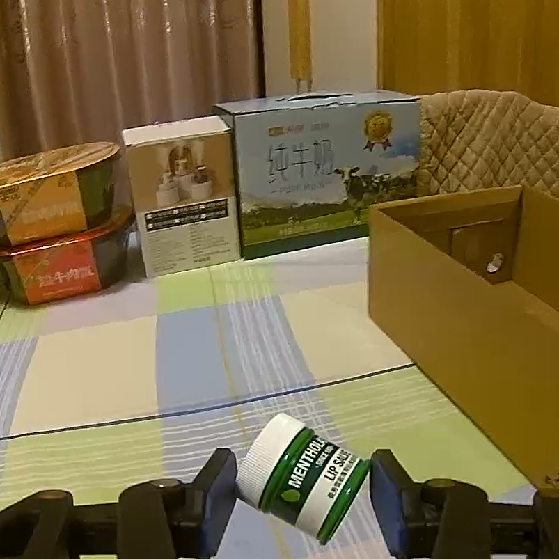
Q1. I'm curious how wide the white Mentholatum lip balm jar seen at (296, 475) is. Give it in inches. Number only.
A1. 1.2

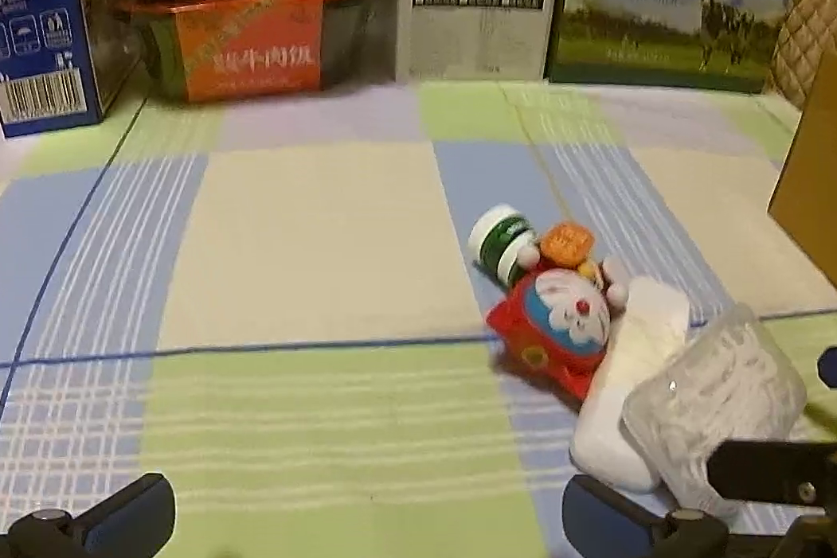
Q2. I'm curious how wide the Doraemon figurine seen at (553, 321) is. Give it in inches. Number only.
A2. 1.7

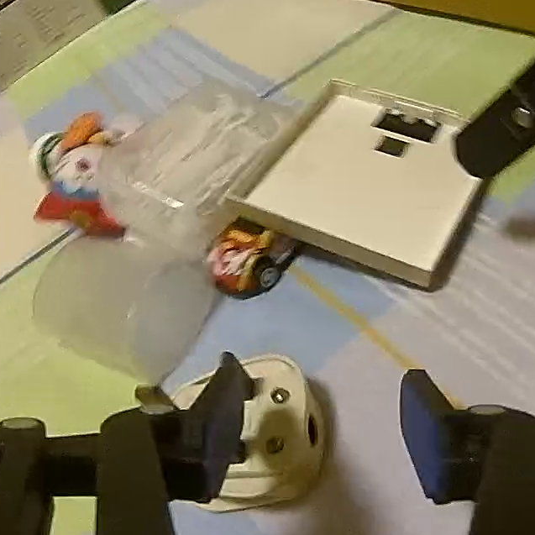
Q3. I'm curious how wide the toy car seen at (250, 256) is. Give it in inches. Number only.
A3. 1.1

